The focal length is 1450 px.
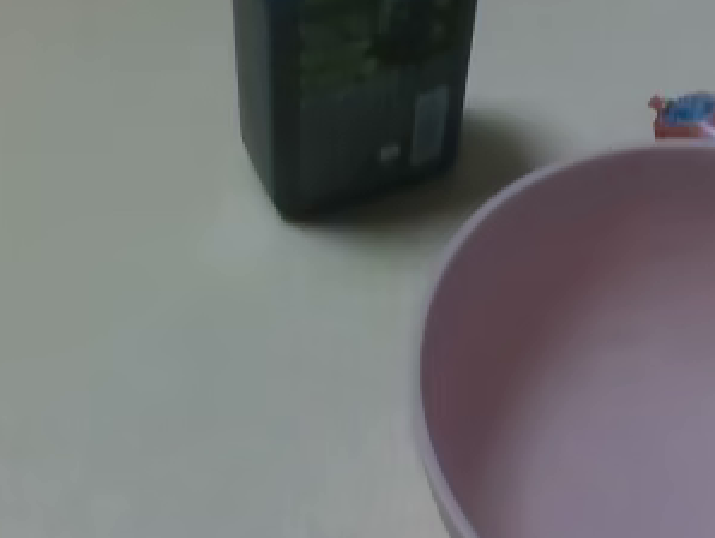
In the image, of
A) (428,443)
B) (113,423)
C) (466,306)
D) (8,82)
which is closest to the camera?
(428,443)

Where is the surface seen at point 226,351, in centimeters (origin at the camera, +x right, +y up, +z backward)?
(-3.7, -2.3, -40.6)

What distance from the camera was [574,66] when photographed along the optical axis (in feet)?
1.57

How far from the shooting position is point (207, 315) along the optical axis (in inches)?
16.29

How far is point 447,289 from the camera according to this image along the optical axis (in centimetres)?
34.6

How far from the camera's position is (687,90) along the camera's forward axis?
0.47 m

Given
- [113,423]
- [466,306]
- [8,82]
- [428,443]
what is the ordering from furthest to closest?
[8,82] → [113,423] → [466,306] → [428,443]

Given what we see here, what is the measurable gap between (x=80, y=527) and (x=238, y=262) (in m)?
0.09

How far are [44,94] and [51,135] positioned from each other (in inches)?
0.69

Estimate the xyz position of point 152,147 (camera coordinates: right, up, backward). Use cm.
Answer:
(-6.4, 3.8, -45.2)

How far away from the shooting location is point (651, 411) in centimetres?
38.8

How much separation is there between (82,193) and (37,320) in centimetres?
4.8

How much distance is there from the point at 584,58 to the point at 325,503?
7.25 inches

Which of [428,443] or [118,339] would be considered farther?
[118,339]

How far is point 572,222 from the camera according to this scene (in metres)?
0.37

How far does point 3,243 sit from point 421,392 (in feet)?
0.54

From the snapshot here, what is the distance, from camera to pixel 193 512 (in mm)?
375

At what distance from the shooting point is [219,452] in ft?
1.27

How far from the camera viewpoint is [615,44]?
1.589 feet

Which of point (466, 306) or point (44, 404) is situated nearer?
point (466, 306)

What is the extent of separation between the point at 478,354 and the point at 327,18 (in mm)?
94

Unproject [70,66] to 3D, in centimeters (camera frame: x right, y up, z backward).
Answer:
(-9.4, 6.6, -47.1)
